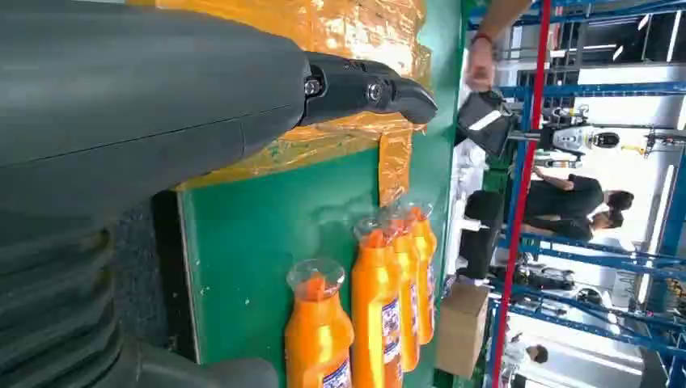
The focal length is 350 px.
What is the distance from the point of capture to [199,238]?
29.9cm

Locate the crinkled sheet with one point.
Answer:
[357, 33]

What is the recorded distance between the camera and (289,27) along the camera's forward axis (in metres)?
0.353

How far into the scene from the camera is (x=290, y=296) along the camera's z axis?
16.68 inches

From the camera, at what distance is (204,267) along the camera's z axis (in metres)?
0.308

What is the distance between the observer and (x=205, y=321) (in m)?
0.317

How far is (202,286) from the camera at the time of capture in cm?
30.8

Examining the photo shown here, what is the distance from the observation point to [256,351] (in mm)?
382
